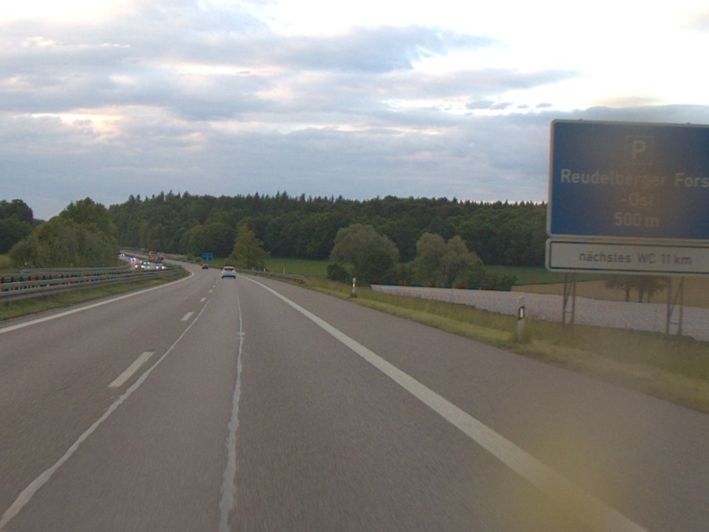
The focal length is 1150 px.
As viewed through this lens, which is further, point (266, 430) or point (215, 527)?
point (266, 430)

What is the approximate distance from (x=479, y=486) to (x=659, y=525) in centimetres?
149

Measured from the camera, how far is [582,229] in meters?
26.1

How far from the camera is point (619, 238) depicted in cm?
2835

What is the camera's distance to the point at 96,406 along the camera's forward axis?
40.0 ft

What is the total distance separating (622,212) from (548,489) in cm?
1889

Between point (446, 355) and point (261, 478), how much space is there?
12.2m

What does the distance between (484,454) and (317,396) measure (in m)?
4.34

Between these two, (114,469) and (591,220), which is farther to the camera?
(591,220)

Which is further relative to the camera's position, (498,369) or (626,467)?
(498,369)

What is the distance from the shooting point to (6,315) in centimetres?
3143

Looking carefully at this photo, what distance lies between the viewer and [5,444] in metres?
9.49

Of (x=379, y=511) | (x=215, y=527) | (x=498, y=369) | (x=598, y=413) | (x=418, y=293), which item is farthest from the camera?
(x=418, y=293)

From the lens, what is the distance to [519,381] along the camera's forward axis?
51.6ft

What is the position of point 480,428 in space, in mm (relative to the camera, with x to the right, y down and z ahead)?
(1203, 1486, 11144)

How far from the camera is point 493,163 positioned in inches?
1037

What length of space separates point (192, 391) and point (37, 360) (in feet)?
16.4

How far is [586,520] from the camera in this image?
7.20m

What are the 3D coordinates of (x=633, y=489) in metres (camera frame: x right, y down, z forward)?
(1.94, 1.49, 8.19)

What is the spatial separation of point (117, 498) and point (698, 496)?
154 inches

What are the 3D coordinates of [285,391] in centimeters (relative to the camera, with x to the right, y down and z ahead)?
(-84, 147, 1398)

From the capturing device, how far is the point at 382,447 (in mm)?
9912

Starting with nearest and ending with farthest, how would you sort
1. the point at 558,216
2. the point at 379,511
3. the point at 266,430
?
the point at 379,511 → the point at 266,430 → the point at 558,216
